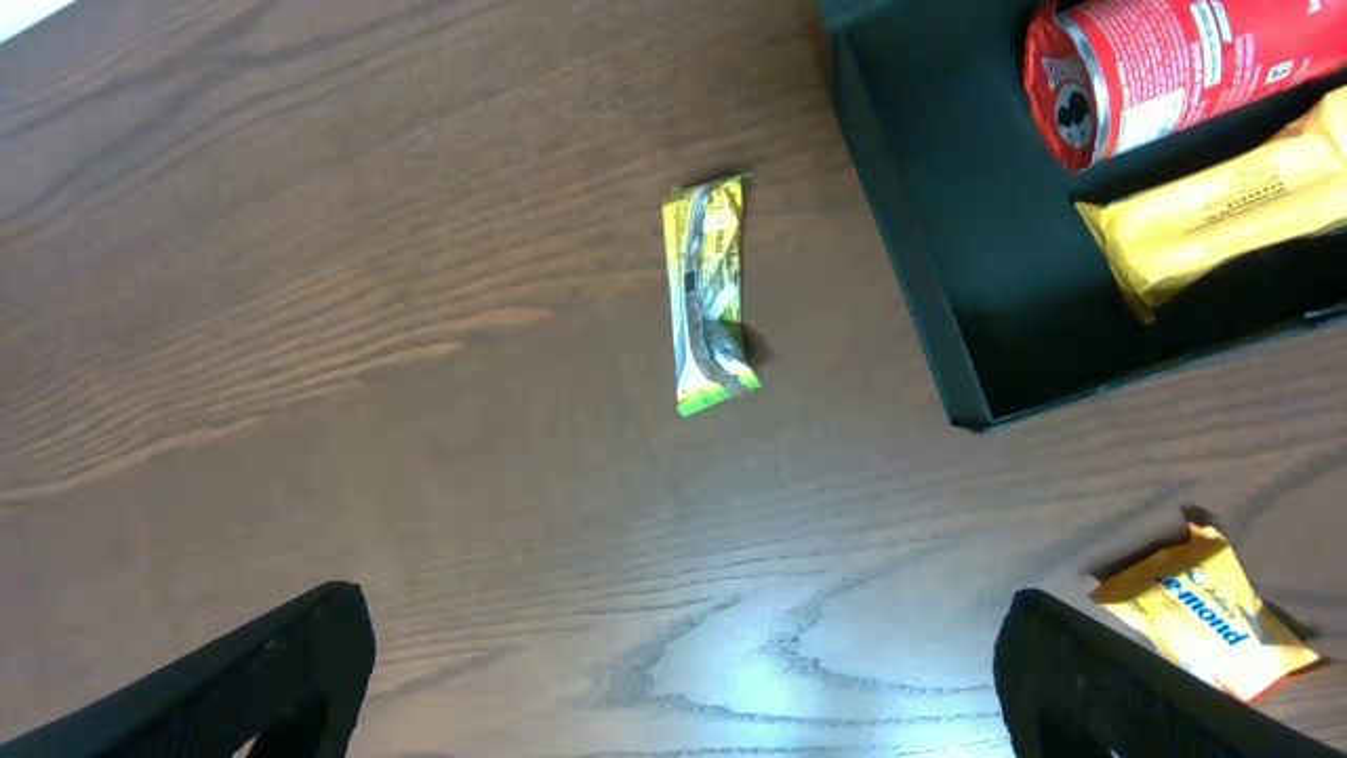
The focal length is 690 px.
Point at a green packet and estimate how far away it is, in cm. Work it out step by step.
Position in the image: (704, 209)
Edges: (703, 184), (717, 402)
Apparent span = sqrt((717 - 703)^2 + (402 - 184)^2) = 218 px
Physical span: about 11.3 cm
Depth = focal length * physical span / apparent span = 690 * 11.3 / 218 = 35.8 cm
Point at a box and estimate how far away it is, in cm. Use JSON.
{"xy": [1036, 340], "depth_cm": 33.4}
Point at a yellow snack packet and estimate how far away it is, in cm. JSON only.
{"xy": [1181, 596], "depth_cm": 29.6}
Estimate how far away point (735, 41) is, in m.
0.38
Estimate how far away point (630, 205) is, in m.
0.39
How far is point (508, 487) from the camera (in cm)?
40.4
